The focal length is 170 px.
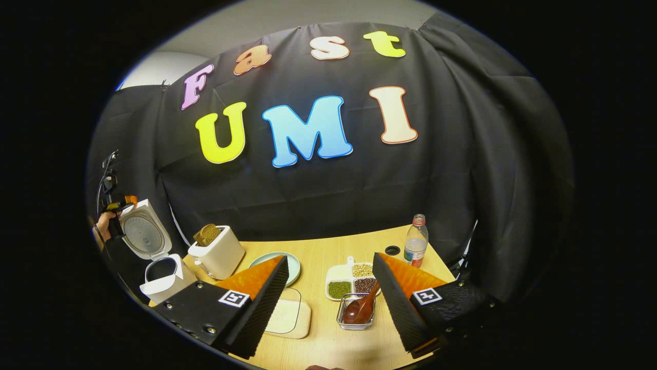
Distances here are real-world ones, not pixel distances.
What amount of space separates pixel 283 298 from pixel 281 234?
0.448 metres

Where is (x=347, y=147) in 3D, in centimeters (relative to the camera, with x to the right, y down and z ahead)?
(7.7, -19.2, 66.6)

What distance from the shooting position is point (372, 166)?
68.1cm

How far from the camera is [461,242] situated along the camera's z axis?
0.624 m

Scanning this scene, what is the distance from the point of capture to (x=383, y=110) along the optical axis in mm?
603

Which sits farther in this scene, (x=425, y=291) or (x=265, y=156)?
(x=265, y=156)

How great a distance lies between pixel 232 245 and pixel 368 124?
79.1cm

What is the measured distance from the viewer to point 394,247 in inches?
20.68

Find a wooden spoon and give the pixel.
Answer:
(355,315)

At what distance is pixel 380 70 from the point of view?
0.546 metres

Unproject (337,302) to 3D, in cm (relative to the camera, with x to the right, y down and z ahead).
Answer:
(2.2, 35.0, 34.3)

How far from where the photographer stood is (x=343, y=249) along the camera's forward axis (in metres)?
0.586

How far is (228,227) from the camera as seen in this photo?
0.556 meters

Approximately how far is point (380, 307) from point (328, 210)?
521 millimetres

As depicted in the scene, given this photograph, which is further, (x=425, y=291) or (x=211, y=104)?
(x=211, y=104)

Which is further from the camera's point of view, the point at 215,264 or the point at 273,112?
the point at 273,112

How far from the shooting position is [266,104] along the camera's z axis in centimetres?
60.3

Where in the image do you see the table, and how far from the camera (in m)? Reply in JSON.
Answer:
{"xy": [328, 246], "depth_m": 0.621}

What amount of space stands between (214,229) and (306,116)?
0.638 m
